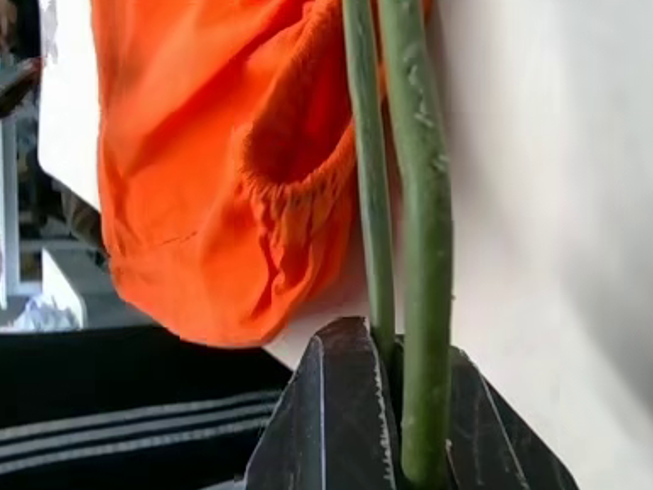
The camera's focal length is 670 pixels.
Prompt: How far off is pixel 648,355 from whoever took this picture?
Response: 11.5 centimeters.

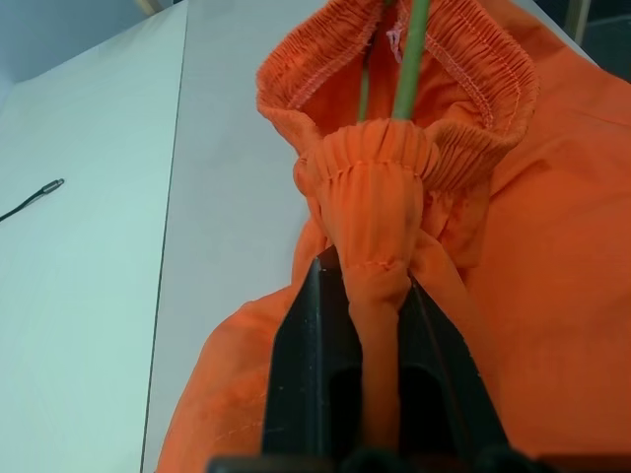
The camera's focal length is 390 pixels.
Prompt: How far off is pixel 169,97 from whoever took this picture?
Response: 49.9 centimeters.

